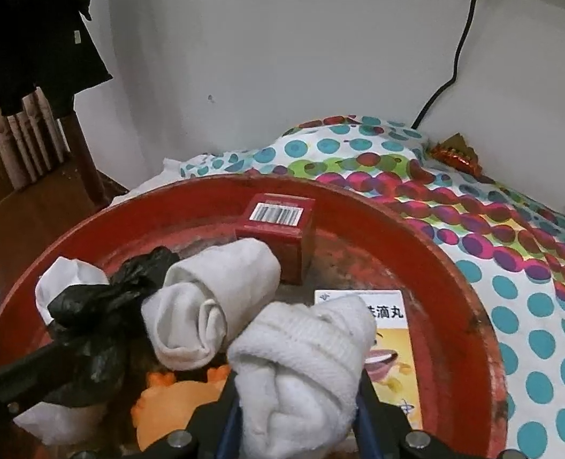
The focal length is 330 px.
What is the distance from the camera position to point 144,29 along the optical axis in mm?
700

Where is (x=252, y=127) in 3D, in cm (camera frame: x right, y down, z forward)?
(-6.0, -20.4, 63.1)

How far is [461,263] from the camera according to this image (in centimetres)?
23.7

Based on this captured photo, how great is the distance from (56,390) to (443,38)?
463mm

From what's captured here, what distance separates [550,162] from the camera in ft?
0.932

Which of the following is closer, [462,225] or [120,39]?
[462,225]

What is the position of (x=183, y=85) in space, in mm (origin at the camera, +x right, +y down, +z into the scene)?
(-235, -354, 714)

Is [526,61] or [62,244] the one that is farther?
[526,61]

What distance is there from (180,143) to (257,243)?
30.17 inches

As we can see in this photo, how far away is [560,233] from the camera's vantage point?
0.873ft

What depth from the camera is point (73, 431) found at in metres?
0.122

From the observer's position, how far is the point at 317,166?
350 mm

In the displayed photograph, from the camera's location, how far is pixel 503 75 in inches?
11.12

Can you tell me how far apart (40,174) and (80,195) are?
73.1 cm

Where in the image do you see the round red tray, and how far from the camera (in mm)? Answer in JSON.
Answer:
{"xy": [462, 305], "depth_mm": 163}

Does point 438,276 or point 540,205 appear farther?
point 540,205

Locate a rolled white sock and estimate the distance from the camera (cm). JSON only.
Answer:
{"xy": [303, 373], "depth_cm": 9.1}

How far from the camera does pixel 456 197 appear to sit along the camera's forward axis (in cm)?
31.3

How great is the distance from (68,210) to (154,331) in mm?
1899
